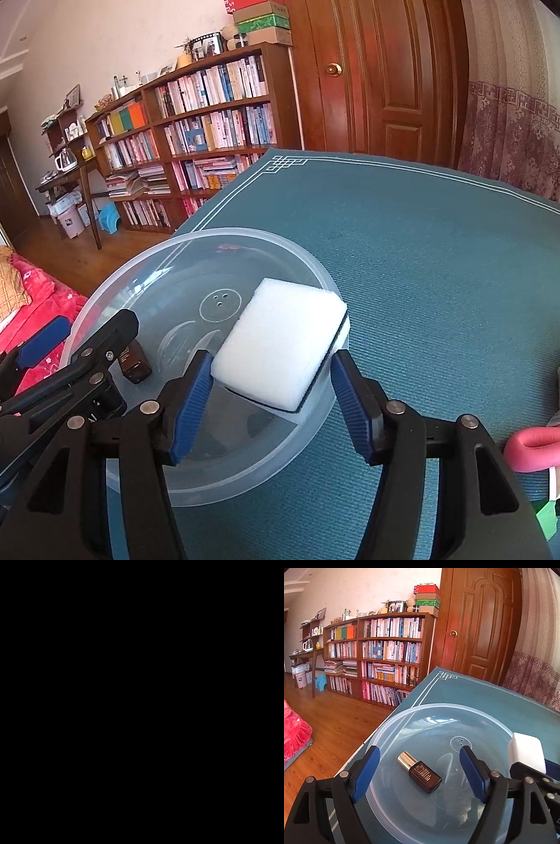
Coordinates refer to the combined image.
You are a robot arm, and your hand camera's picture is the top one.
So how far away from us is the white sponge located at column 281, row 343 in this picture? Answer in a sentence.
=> The white sponge located at column 281, row 343 sits 11.1 cm from the camera.
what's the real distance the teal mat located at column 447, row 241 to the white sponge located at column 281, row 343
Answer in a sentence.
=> The white sponge located at column 281, row 343 lies at a distance from the teal mat located at column 447, row 241 of about 22.8 cm.
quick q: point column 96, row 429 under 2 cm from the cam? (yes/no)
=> no
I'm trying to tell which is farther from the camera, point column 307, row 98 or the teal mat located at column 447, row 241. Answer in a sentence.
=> Of point column 307, row 98 and the teal mat located at column 447, row 241, the one with the larger depth is point column 307, row 98.
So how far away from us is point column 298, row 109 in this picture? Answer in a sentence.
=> The distance from the camera to point column 298, row 109 comes out to 111.3 cm.
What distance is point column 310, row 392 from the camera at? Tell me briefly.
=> The depth of point column 310, row 392 is 10.0 cm.
